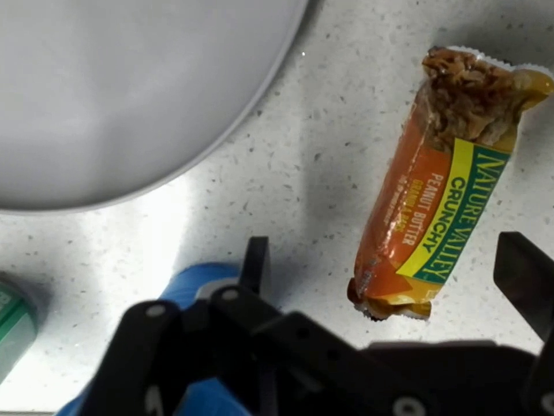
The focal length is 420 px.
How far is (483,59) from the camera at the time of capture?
14.6 centimetres

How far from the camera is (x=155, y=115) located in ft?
0.60

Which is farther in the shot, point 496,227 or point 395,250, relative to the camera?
point 496,227

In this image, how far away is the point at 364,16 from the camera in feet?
0.54

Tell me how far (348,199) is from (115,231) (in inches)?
4.66

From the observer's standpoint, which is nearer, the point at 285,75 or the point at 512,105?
the point at 512,105

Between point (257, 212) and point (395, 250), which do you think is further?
point (257, 212)

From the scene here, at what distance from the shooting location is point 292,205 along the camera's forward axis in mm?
202

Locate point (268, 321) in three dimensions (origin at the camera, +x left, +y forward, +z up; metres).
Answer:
(0.002, 0.100, -0.027)

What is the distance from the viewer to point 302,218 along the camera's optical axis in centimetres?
20.5

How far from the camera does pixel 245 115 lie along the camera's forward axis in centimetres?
17.1

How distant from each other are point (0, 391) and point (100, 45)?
0.23 meters

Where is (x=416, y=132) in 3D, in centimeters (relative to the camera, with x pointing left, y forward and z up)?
(-5.3, 15.6, 2.9)

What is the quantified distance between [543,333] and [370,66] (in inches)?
4.58

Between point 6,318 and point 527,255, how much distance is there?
0.23m

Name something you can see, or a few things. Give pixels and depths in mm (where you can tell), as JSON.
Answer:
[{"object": "blue cup", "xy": [190, 283]}, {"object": "grey plate", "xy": [75, 116], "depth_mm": 191}, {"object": "orange granola bar", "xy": [433, 190], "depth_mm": 155}]

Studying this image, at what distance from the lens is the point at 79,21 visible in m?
0.18

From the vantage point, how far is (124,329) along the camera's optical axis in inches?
4.09
